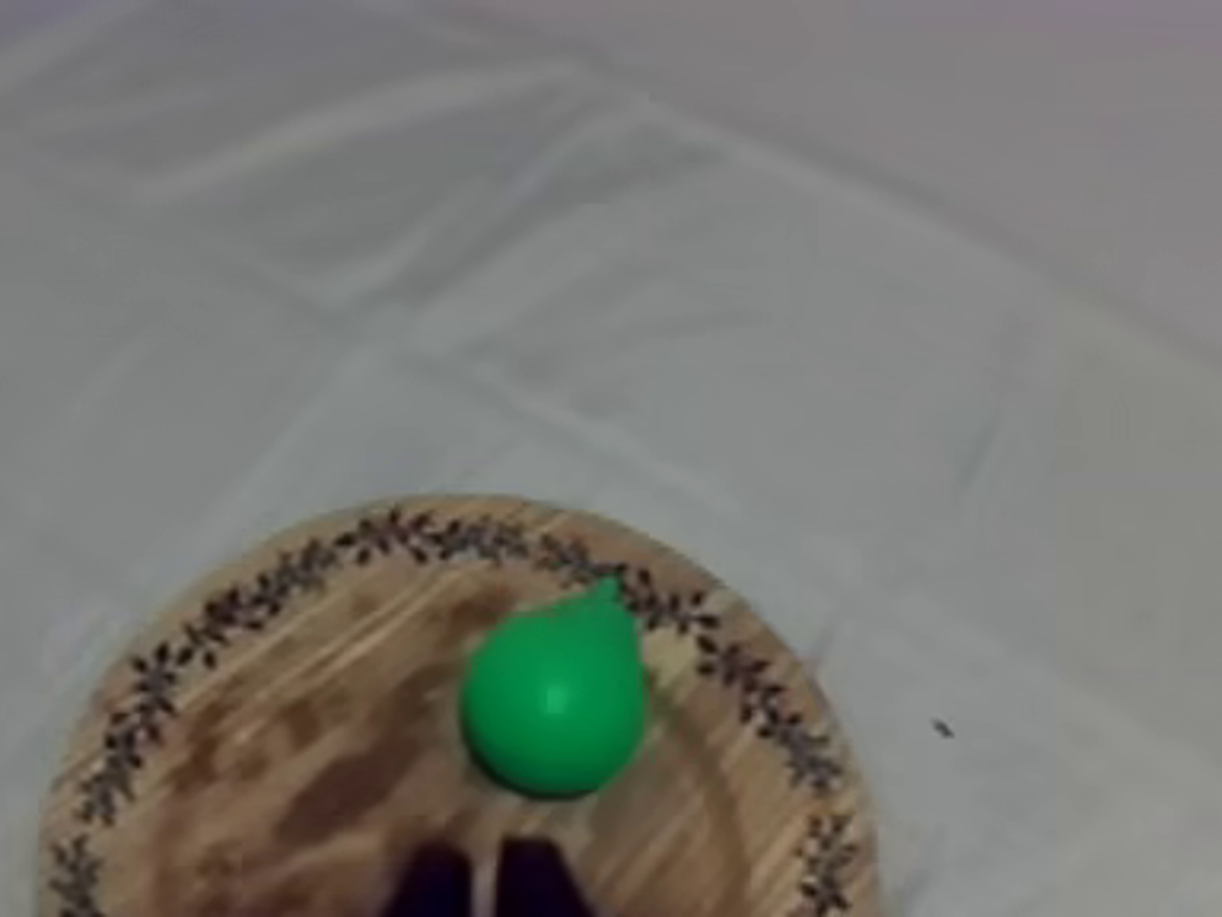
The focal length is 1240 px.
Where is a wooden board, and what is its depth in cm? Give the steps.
Position in the image: (262, 775)
Opposite edges: (46, 821), (863, 798)
Size in the image = √((863 - 46)² + (821 - 798)²) = 817 px
Physical size ≈ 30.5 cm
Distance from the camera = focal length × physical size / size in the image = 1240 × 30.5 / 817 = 46.3 cm
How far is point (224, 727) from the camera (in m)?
0.46
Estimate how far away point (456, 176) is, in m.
0.59
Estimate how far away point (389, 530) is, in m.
0.49
